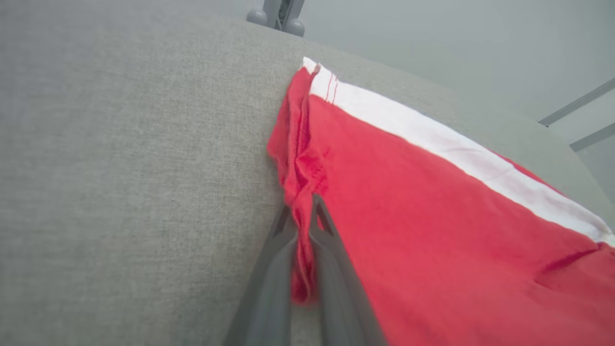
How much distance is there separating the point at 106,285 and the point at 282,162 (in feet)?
0.278

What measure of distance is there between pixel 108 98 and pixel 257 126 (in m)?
0.075

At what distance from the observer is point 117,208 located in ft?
0.304

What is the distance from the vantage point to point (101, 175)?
9.7cm

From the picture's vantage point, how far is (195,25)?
17.5 cm

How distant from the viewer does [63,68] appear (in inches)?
4.51

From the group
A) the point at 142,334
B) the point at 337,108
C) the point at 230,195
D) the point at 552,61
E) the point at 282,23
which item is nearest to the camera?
the point at 142,334

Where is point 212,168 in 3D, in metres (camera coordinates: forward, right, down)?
(0.117, -0.046, 0.000)

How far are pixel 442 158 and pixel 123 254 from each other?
18.9 centimetres

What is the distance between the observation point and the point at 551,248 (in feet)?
0.506

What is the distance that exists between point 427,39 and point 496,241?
1.743 ft

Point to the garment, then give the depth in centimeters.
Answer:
[433, 201], 14.5 centimeters

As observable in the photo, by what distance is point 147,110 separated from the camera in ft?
0.393

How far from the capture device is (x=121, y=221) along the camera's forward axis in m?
0.091

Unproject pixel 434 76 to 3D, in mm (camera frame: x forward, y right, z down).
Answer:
(619, 341, -241)

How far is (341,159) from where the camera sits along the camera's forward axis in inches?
5.38

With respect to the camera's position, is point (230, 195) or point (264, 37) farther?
point (264, 37)

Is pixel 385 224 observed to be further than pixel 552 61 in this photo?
No
